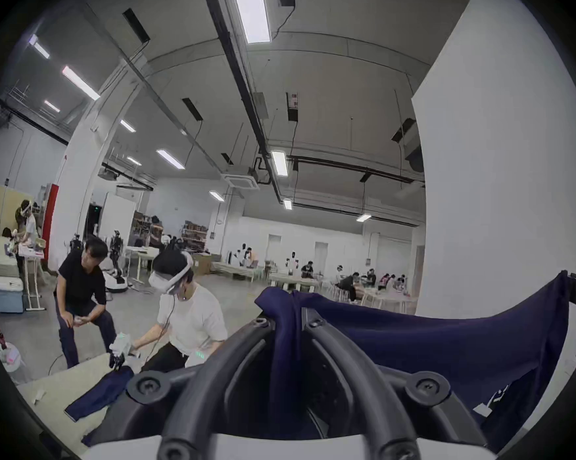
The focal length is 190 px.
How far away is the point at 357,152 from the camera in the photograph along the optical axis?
5984mm

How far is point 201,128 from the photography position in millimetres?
5874

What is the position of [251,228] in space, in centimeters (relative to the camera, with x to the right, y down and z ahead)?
(-179.8, -10.0, 898.5)

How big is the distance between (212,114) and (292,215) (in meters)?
5.75

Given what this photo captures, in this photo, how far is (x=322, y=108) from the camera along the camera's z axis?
4.46 metres

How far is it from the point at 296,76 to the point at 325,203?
728.5 cm

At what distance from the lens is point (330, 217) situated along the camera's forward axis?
9094mm

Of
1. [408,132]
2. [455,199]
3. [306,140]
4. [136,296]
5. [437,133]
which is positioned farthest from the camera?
[306,140]

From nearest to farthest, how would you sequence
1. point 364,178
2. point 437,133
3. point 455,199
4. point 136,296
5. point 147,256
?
point 455,199, point 437,133, point 136,296, point 147,256, point 364,178

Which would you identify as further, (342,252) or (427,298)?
(342,252)

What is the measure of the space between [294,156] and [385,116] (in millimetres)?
2860

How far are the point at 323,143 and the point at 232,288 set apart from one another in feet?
19.03

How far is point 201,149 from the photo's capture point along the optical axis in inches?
221.21

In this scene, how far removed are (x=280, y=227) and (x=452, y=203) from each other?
8232mm

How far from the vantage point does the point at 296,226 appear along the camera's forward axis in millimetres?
9016

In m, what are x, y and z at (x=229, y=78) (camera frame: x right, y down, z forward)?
(-1.517, -3.893, 3.637)

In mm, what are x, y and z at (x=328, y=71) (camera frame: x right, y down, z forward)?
(900, -3596, 3166)

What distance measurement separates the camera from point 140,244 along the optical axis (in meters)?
5.26

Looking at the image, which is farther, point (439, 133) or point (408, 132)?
point (408, 132)

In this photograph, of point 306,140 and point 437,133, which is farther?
point 306,140

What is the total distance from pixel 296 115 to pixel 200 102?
3.01 m

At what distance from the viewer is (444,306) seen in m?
0.80

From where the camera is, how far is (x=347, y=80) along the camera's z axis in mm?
3322
